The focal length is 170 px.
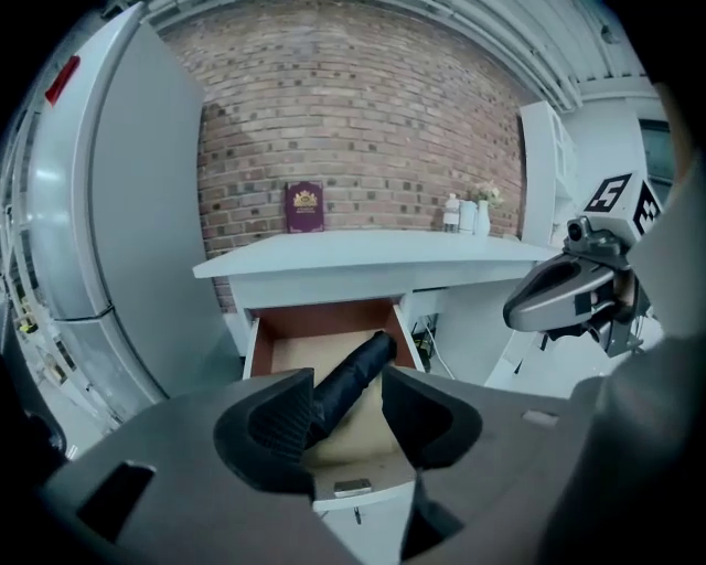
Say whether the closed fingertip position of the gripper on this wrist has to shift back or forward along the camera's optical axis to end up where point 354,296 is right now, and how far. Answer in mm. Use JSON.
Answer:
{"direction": "forward", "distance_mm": 189}

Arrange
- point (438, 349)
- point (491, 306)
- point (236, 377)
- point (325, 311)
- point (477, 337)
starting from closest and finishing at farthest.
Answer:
point (325, 311) → point (491, 306) → point (477, 337) → point (236, 377) → point (438, 349)

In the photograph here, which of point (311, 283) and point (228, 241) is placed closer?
point (311, 283)

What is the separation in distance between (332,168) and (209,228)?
65.0 cm

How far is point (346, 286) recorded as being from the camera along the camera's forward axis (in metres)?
0.288

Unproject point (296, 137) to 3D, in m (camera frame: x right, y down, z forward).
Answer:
(-0.254, -0.659, 0.581)

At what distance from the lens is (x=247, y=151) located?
0.554 meters

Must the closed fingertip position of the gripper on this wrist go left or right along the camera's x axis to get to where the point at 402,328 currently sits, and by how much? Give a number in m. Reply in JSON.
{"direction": "right", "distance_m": 0.088}

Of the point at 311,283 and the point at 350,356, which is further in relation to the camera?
the point at 350,356

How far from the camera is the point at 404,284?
312 millimetres

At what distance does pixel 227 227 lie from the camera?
65.4 centimetres

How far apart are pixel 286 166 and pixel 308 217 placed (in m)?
0.266

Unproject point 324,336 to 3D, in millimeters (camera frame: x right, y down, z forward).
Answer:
(-69, 127, 398)

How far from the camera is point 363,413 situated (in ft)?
0.861

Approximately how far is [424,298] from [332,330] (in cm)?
63.7

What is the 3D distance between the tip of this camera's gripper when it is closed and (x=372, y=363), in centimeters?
20.5

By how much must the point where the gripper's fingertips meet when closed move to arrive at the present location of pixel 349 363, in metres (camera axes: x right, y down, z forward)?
(-0.015, 0.088, 0.172)

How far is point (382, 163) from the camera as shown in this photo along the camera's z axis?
0.703 m

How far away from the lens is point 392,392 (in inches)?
3.44

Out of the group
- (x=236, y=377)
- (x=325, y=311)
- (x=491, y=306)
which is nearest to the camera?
(x=325, y=311)

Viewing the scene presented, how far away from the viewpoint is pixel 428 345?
1026mm

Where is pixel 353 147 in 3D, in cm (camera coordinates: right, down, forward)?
(0.2, -64.1, 64.9)

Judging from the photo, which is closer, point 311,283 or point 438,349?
point 311,283

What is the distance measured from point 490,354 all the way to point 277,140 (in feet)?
4.443

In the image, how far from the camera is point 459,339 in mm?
779

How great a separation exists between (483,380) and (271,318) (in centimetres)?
94.4

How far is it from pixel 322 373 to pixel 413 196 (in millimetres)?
887
